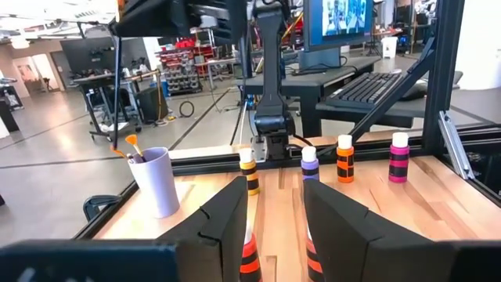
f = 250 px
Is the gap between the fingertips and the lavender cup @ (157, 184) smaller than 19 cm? No.
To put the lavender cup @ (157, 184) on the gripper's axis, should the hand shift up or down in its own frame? Down.
